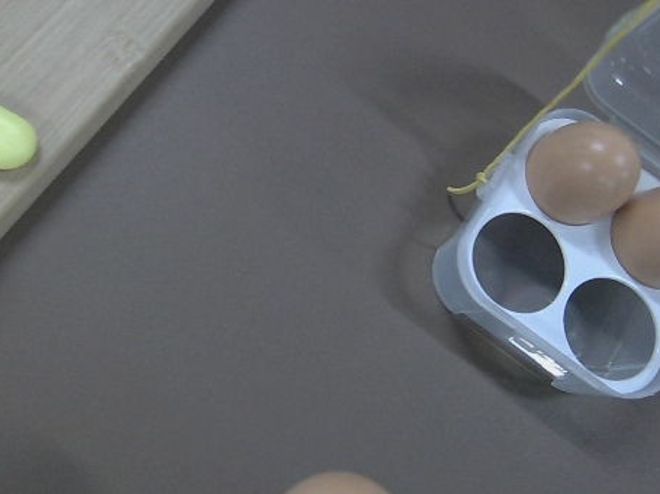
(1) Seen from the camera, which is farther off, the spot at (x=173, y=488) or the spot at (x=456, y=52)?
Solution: Farther: the spot at (x=456, y=52)
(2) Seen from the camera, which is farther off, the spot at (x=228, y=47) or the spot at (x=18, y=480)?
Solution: Farther: the spot at (x=228, y=47)
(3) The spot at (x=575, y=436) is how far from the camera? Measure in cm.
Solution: Roughly 30.4 cm.
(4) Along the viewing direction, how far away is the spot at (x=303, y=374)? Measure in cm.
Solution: Looks like 28.2 cm.
